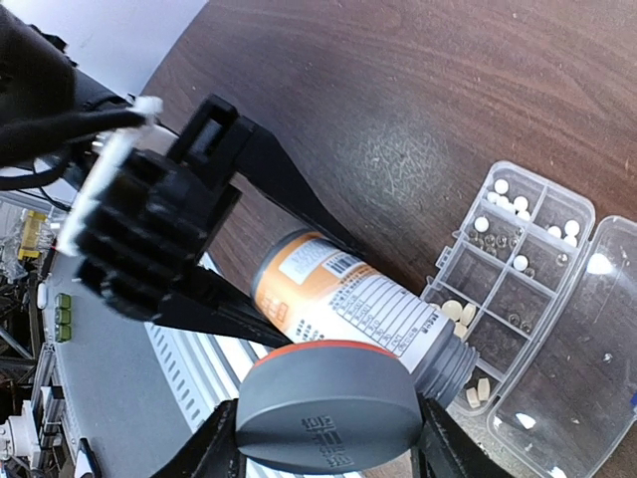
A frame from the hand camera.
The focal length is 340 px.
Query: I'm trying to figure out if point [547, 443] or point [72, 360] is closer to the camera. Which?
Result: Point [547, 443]
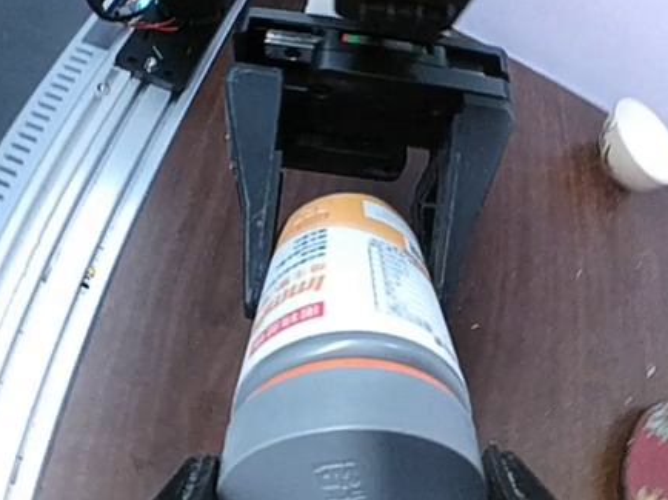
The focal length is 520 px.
Query: I'm trying to figure out if point [474, 134] or point [504, 334] is closer to the camera. Which?
Result: Point [474, 134]
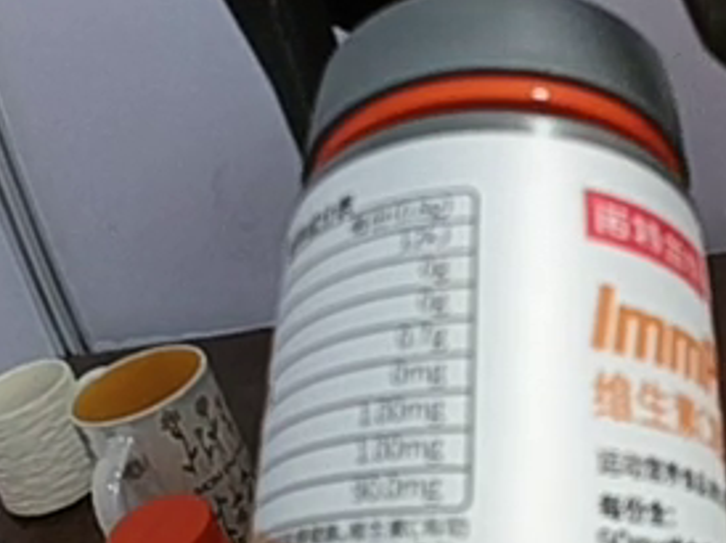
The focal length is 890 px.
Query: I'm trying to figure out if point [255, 361] or point [242, 319] is closer to the camera. Which?
Result: Point [255, 361]
